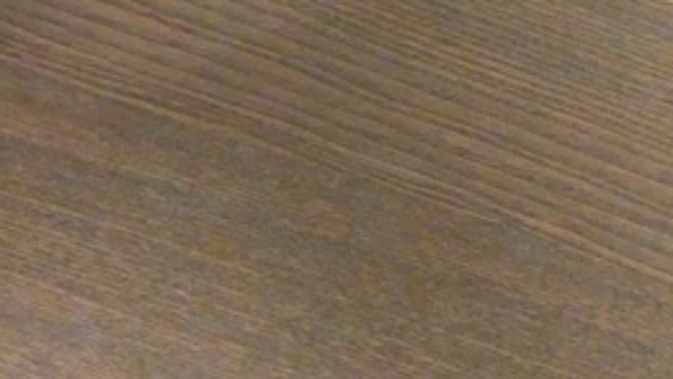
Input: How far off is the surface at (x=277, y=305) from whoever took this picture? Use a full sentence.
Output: From where the picture was taken, the surface at (x=277, y=305) is about 12.2 inches away.
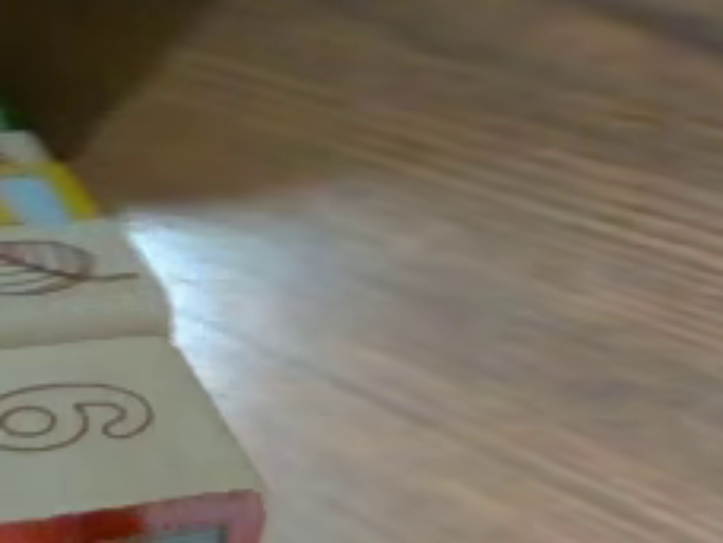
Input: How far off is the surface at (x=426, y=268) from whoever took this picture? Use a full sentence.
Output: From where the picture was taken, the surface at (x=426, y=268) is about 7.2 inches away.
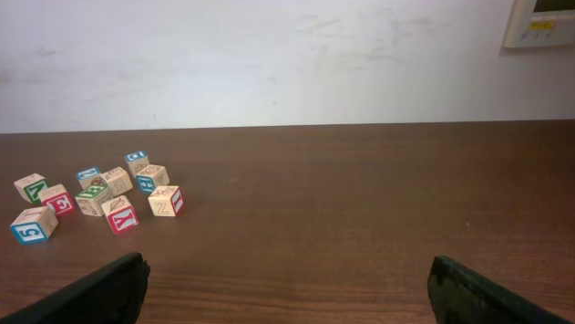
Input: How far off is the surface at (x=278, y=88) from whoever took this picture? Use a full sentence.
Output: From where the picture was taken, the surface at (x=278, y=88) is about 23.5 inches away.
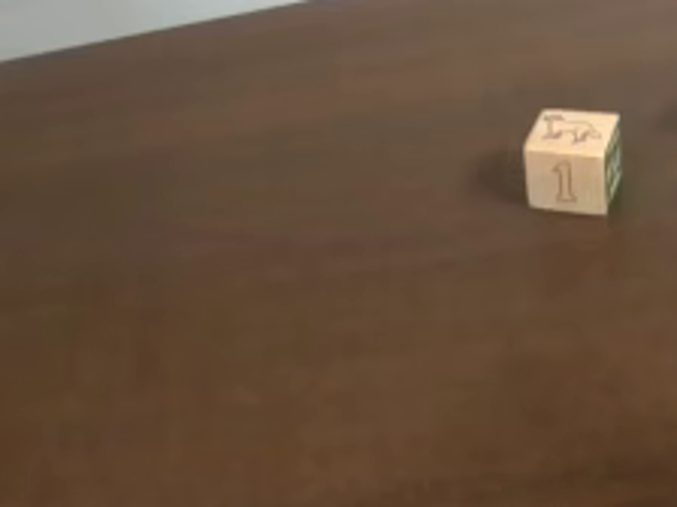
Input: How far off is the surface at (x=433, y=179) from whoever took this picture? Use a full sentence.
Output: From where the picture was taken, the surface at (x=433, y=179) is about 17.2 inches away.
